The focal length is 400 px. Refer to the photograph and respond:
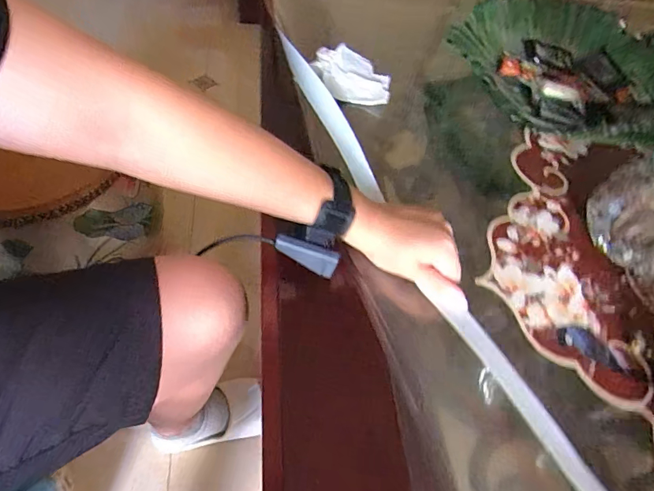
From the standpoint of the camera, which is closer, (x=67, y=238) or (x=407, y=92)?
(x=67, y=238)

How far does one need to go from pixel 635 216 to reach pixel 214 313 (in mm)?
448

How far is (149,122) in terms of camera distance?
26.4 centimetres

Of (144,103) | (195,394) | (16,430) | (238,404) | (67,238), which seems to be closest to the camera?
(144,103)

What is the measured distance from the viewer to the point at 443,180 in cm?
61.7

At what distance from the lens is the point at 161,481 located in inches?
26.74

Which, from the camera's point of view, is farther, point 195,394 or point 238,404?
point 238,404

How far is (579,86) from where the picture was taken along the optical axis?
0.64 m

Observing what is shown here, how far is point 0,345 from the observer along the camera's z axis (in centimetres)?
30.7

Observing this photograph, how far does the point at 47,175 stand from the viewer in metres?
0.55

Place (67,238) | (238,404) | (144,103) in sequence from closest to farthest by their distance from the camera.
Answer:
1. (144,103)
2. (67,238)
3. (238,404)

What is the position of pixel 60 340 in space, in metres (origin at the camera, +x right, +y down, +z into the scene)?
(-0.234, 0.084, 0.327)

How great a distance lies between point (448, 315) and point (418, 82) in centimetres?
48.0

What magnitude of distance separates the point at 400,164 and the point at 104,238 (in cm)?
49.7

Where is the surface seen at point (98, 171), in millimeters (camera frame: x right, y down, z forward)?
(-347, -112, 572)

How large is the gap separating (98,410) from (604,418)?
20.53 inches

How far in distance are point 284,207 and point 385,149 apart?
30.1 cm

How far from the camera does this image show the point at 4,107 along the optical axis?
0.21 m

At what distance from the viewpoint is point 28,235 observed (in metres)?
0.56

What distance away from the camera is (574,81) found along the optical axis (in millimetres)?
643

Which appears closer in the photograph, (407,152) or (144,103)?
(144,103)

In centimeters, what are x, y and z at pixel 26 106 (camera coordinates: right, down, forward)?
(-17.4, -8.1, 21.4)

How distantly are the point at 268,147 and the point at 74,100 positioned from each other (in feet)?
0.49
